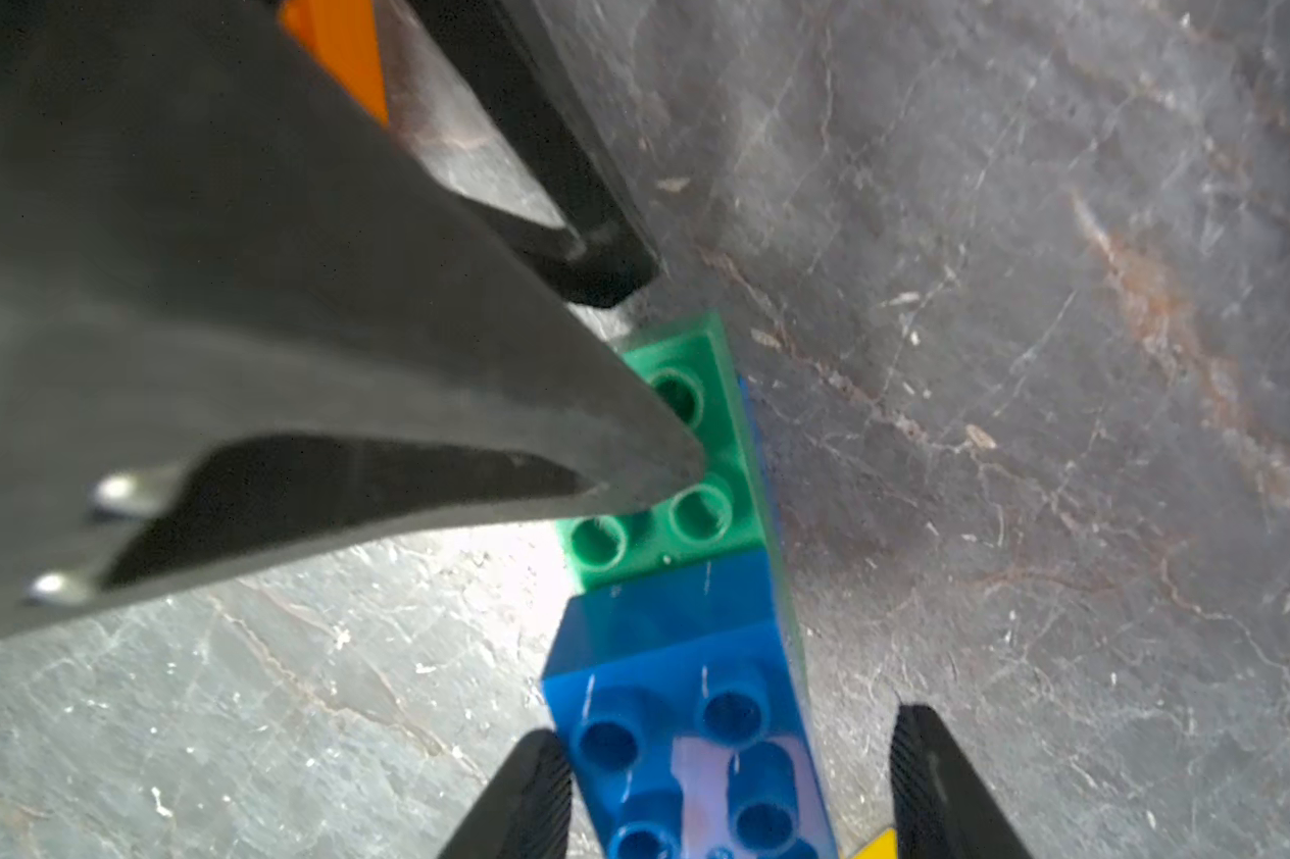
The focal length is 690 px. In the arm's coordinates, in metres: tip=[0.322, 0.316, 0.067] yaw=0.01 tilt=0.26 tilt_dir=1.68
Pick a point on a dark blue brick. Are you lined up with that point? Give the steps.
Dark blue brick: pixel (698, 816)
Spot straight below the gripper: (720, 783)
Gap right in the picture ≈ -0.002 m
Gap up in the picture ≈ -0.002 m
Picture right, in the arm's axes = (cos(yaw), sin(yaw)) = (cos(0.01), sin(0.01)) = (1.000, 0.010)
Picture up, in the arm's axes = (-sin(yaw), cos(yaw)) = (-0.010, 1.000)
Move = gap right × picture right + gap up × picture up = -0.002 × (1.000, 0.010) + (-0.002) × (-0.010, 1.000) = (-0.002, -0.002) m
New position = tip + move = (0.322, 0.316) + (-0.002, -0.002) = (0.320, 0.314) m
Length of the move = √((-0.002)² + (-0.002)²) = 0.003 m
Lined up (within 0.02 m)? 0.003 < 0.02, so yes
